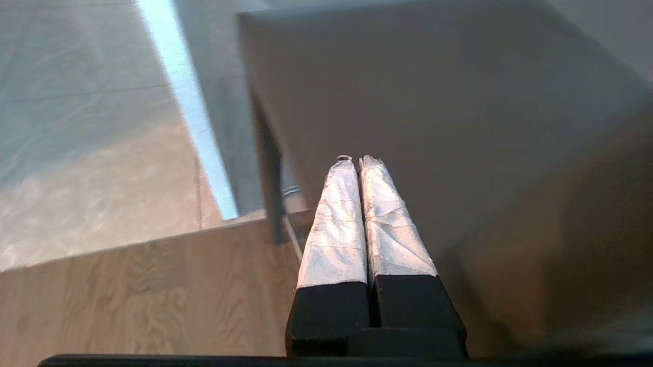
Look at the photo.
Input: Tell me which of the surface at (235, 349) and the surface at (49, 61) sits nearer to the lens.
[A] the surface at (235, 349) [B] the surface at (49, 61)
Output: A
Input: The surface at (136, 206) or the surface at (90, 113): which one is farther away from the camera?
[A] the surface at (136, 206) [B] the surface at (90, 113)
Output: B
Input: Estimate the depth separation of the surface at (106, 157) relative to the surface at (208, 154).
[A] 55.5 cm [B] 30.4 cm [C] 101.3 cm [D] 185.0 cm
Output: B
Input: how far away is the surface at (179, 322) from the camera in this shot
[A] 148.1 cm [B] 74.5 cm [C] 52.8 cm [D] 105.0 cm
Output: B
Input: What's the spatial distance between the surface at (235, 349) and the surface at (106, 157)?
[A] 34.4 cm [B] 70.0 cm [C] 142.3 cm
Output: B
